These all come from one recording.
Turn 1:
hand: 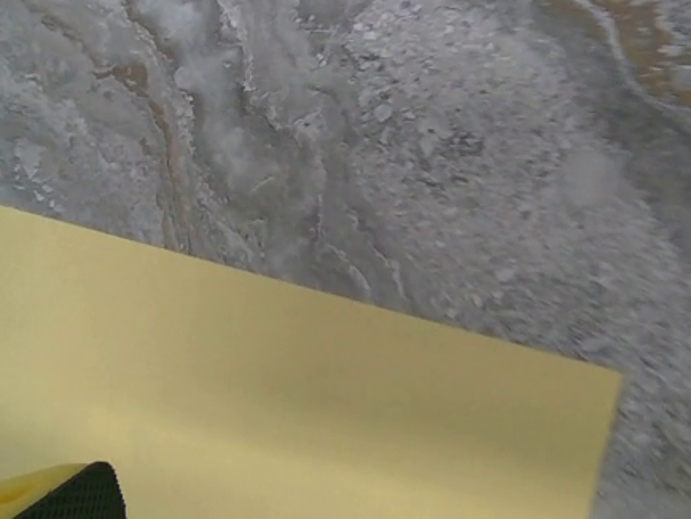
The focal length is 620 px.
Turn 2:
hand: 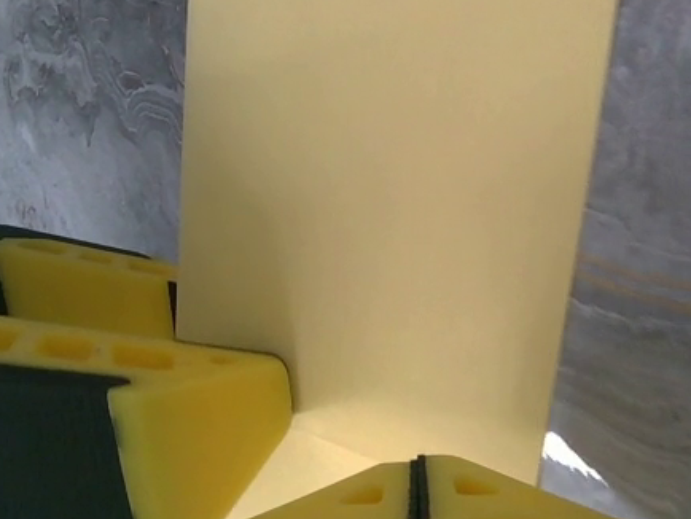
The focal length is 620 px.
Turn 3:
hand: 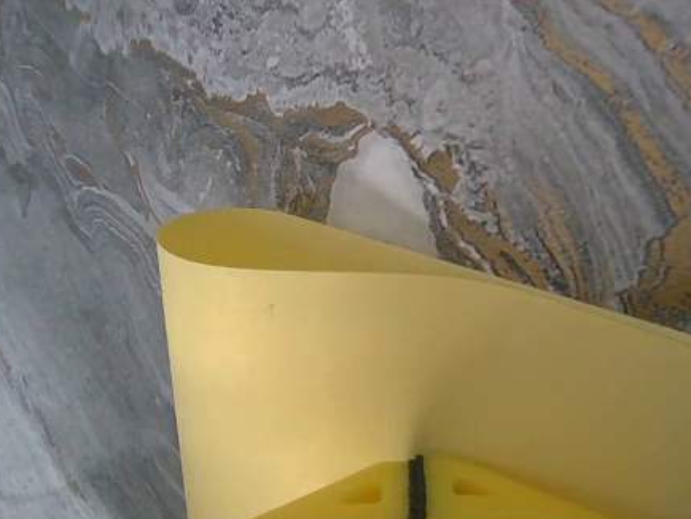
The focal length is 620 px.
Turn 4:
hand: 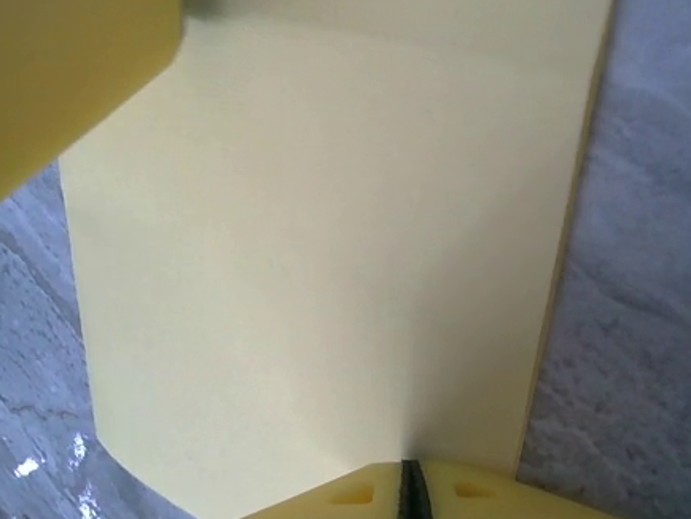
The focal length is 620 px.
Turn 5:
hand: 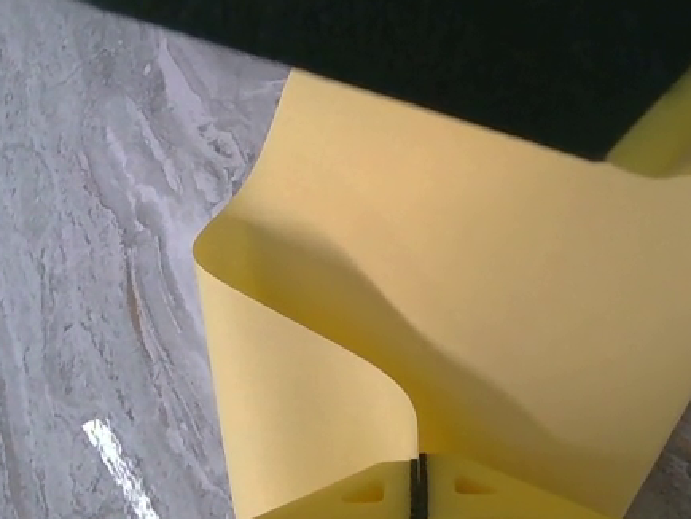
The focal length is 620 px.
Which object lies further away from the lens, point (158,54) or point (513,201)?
point (158,54)
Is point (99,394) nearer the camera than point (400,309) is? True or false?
false
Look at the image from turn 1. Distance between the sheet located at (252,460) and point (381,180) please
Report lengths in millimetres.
69
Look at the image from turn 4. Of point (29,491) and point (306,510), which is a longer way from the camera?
point (29,491)
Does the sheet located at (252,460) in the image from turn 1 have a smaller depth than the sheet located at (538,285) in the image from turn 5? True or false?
false
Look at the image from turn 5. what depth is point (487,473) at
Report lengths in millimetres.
81
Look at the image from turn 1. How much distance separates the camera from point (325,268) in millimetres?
141
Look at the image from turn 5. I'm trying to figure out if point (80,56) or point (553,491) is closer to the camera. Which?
point (553,491)
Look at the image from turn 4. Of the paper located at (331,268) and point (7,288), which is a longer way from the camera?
point (7,288)
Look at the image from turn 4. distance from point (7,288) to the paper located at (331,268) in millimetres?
105
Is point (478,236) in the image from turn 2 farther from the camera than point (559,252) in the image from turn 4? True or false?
true
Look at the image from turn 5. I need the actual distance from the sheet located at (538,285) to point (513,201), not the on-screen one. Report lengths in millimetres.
15
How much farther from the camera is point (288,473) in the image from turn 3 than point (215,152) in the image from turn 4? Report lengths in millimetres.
21
